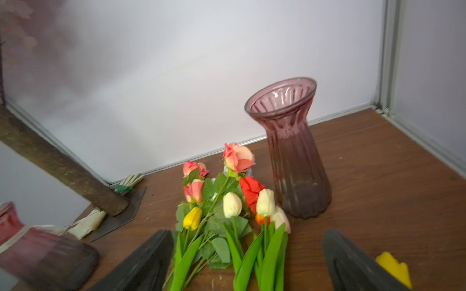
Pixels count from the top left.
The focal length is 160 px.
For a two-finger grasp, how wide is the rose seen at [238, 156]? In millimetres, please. ~68 mm.
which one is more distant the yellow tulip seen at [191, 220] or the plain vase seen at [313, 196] The yellow tulip.
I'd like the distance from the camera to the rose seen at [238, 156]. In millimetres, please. ~373 mm.
